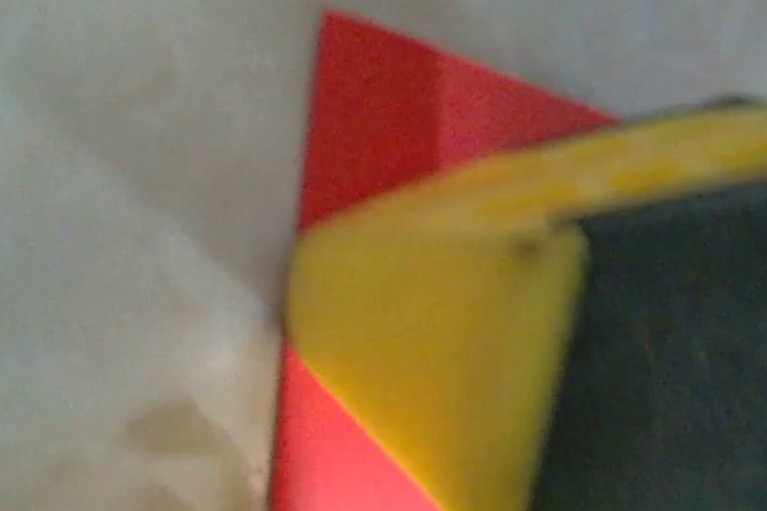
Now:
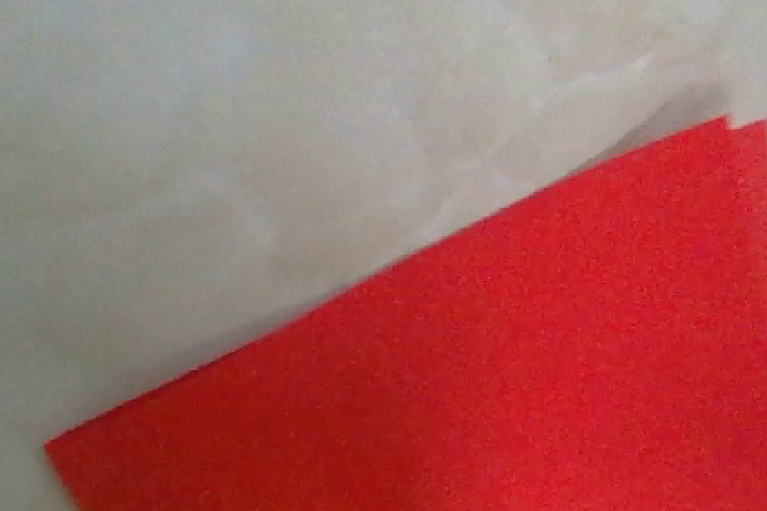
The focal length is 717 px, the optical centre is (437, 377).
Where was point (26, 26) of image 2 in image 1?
out of view
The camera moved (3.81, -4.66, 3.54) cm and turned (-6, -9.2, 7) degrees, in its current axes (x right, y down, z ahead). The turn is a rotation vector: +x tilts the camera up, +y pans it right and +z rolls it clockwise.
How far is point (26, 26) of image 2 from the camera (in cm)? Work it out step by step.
Match in image 1: out of view, so can't triangulate
Estimated depth ~ 5.1 cm
